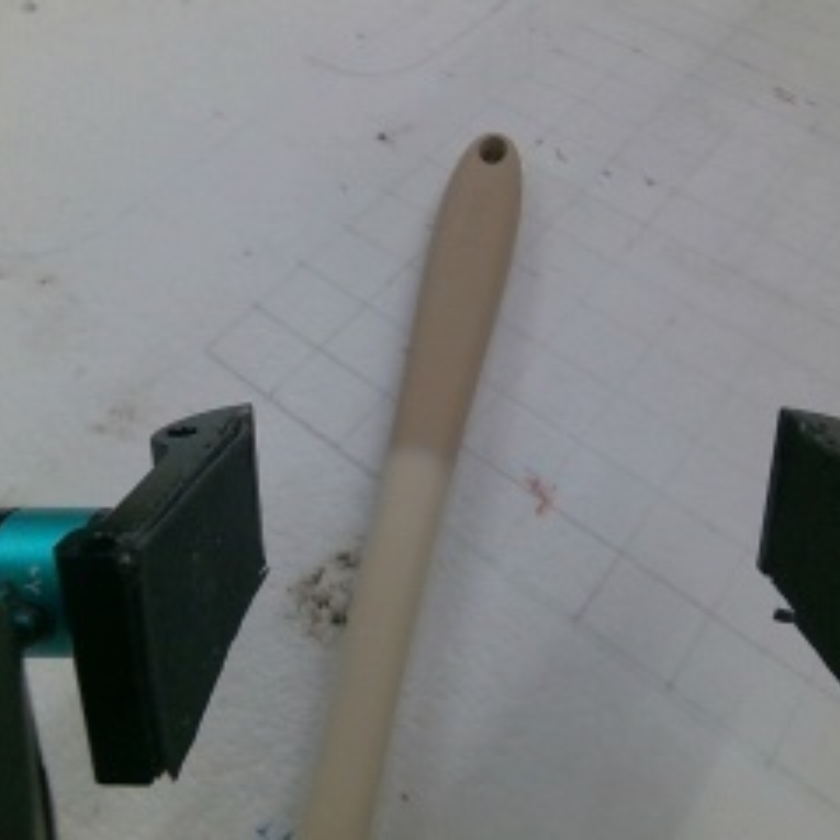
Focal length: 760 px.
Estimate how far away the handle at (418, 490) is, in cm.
18.4
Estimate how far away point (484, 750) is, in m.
0.16
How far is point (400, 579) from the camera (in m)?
0.17
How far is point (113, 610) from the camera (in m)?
0.07
